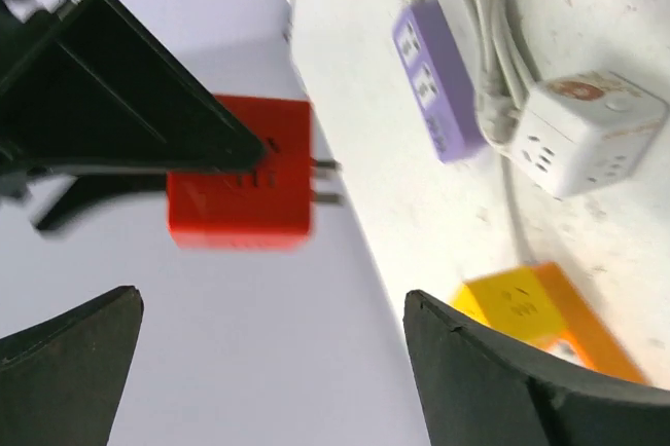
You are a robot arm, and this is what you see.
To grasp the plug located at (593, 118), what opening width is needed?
7.9cm

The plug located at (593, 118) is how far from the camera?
25.1cm

